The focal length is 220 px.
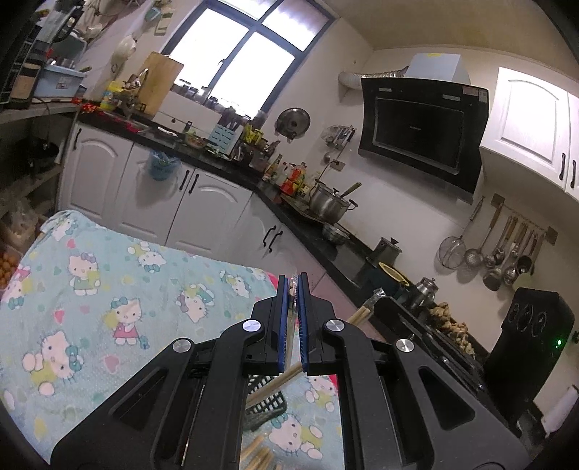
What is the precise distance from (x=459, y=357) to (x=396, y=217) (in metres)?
1.189

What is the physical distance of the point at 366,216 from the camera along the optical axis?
1373mm

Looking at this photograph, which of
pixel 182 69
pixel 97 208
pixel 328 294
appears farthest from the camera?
pixel 182 69

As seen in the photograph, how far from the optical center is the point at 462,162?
31.62 inches

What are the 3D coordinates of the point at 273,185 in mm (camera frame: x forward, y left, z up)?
(1722, 122, 351)

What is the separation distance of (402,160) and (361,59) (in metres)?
1.514

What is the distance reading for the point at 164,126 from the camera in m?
1.375

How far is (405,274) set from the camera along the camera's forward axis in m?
1.060

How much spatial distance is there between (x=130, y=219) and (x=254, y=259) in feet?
2.690

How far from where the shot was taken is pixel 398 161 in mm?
1182

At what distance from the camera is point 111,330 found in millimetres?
270

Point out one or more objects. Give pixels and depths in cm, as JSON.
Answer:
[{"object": "light blue Hello Kitty cloth", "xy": [109, 289], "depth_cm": 33.5}]

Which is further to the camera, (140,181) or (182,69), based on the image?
(182,69)

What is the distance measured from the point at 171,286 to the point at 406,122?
1353mm

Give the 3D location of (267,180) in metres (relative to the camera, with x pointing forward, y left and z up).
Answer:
(1.784, 0.177, 0.409)

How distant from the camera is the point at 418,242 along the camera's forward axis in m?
1.053

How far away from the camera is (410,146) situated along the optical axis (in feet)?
3.543

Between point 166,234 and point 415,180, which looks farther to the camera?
point 166,234
